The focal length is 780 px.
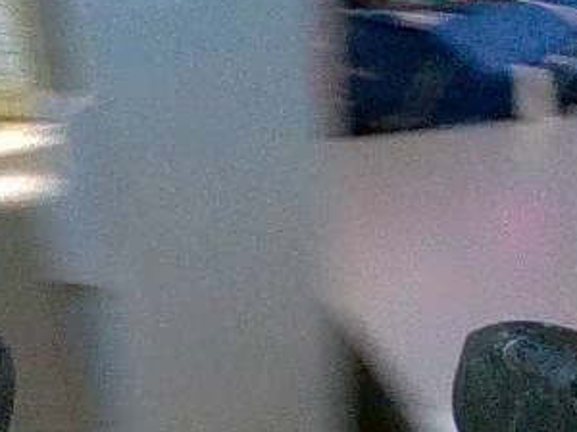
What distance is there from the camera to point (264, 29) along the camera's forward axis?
274mm

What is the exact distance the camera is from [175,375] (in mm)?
303

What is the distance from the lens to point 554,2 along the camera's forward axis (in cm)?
91.1

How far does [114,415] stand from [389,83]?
66.5cm

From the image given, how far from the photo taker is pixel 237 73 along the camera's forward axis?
276 millimetres

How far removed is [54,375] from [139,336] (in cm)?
3.7

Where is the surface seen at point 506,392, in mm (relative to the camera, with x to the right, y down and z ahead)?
(25, 21, 94)

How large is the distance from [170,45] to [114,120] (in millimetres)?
32

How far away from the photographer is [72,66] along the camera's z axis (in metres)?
0.27

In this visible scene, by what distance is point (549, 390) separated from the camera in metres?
0.08

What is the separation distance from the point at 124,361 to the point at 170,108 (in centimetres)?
10.0

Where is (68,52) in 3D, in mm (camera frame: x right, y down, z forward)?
(-75, -56, 264)

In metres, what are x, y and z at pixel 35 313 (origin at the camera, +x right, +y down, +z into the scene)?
(-0.096, 0.037, 0.284)

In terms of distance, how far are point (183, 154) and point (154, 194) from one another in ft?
0.06

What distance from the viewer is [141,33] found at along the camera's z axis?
26.7 centimetres

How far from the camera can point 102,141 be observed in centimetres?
27.3

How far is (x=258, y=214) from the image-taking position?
290 millimetres

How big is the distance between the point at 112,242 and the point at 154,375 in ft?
0.19
